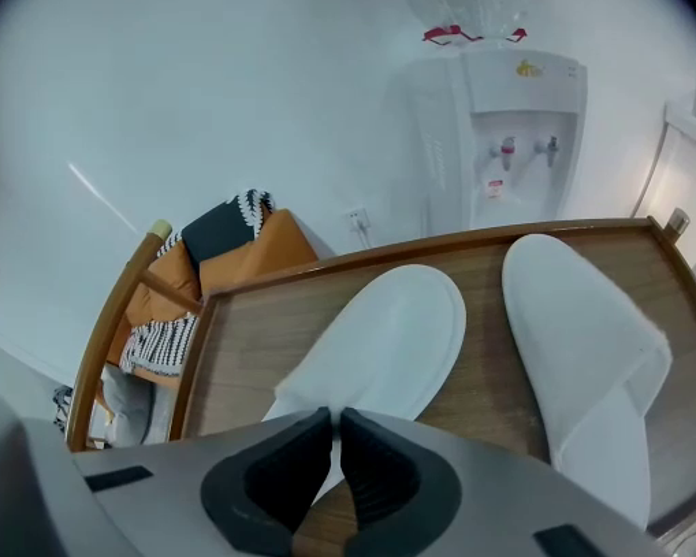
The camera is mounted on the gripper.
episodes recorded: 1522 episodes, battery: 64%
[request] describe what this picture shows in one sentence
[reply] A gripper is reaching over a wooden table with a pair of white slippers on it, with a water dispenser and a cushioned seat by the wall behind.
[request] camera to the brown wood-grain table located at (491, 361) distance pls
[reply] 12.9 cm
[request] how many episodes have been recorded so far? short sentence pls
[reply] 1522 episodes have been recorded so far.
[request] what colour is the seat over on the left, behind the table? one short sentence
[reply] The seat is orange-brown.
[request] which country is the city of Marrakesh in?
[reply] Morocco
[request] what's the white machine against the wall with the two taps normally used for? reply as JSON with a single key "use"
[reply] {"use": "dispensing drinking water"}
